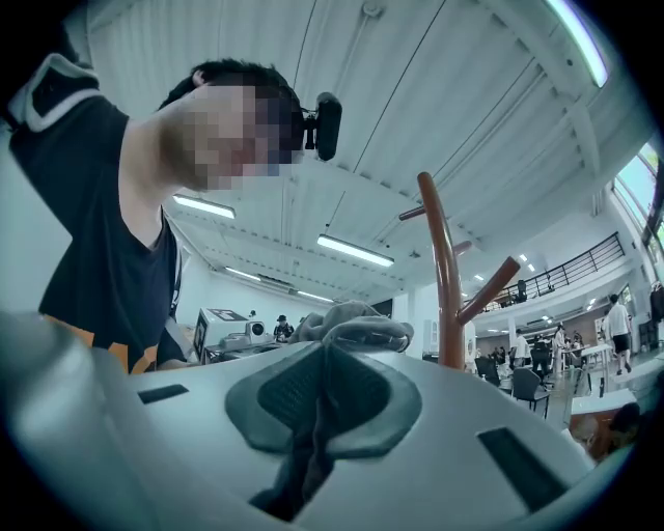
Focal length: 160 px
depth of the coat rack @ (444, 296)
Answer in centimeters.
19.6 cm

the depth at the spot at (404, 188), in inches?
63.2 in

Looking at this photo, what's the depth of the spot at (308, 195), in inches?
77.8 in

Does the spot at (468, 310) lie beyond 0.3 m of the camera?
no

